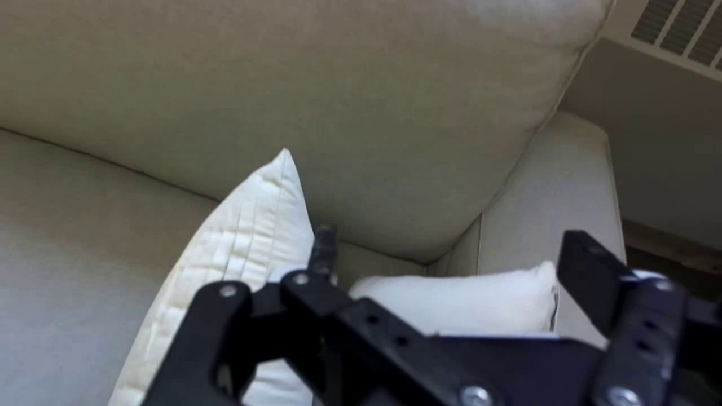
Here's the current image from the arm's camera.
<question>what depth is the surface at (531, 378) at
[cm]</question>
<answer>8.3 centimetres</answer>
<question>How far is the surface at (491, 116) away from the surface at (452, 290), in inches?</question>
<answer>7.4 inches</answer>
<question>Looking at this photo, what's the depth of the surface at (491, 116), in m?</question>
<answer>0.443 metres</answer>
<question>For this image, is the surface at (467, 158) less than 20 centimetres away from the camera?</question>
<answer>Nope</answer>
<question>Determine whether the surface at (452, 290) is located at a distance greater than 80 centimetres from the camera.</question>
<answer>Nope</answer>
